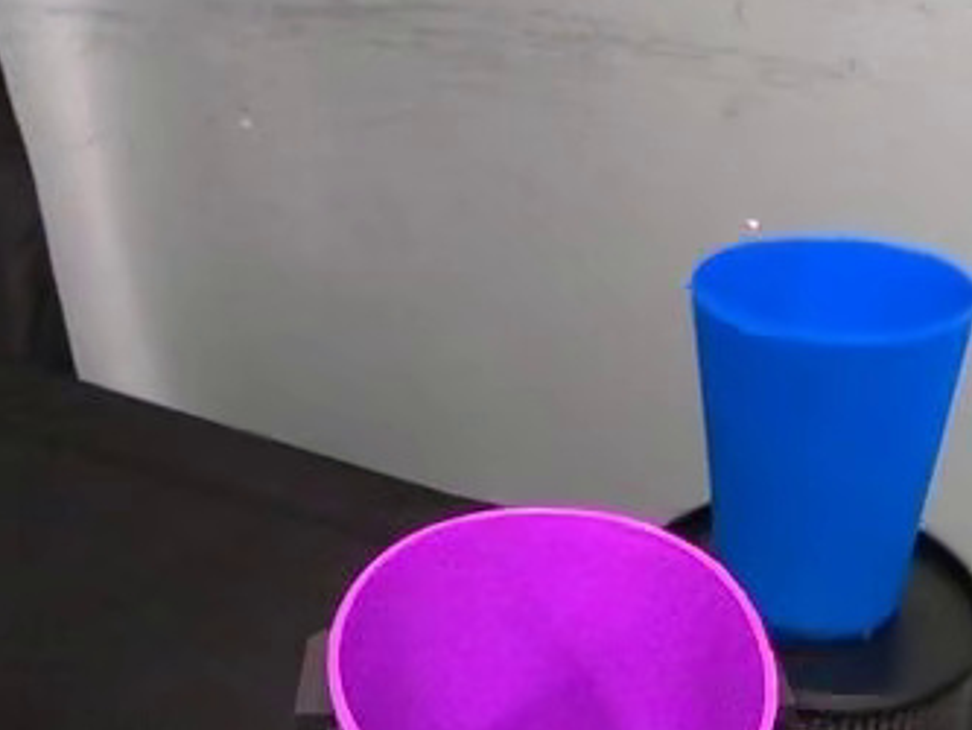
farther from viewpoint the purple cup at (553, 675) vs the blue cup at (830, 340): blue cup
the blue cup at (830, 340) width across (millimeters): 50
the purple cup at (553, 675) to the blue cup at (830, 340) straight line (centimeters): 11.1
